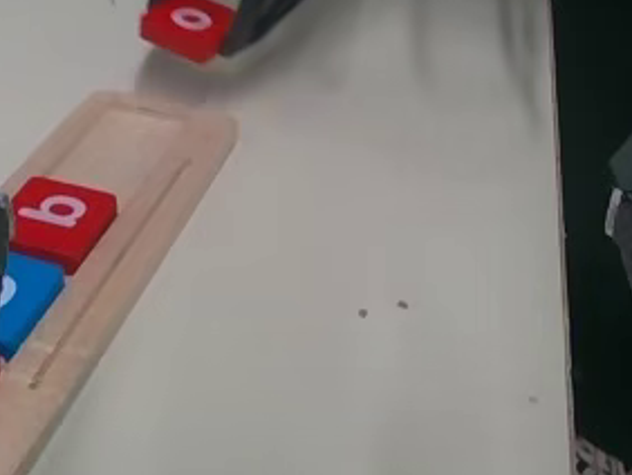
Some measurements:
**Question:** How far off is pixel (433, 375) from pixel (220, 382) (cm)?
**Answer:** approx. 5.6 cm

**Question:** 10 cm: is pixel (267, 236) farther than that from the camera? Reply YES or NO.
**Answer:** YES

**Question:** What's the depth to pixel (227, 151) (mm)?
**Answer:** approx. 309 mm

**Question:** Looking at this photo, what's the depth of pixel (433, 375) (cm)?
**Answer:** approx. 24.1 cm

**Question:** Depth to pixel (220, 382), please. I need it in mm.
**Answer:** approx. 233 mm

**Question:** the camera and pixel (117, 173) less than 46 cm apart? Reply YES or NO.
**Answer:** YES

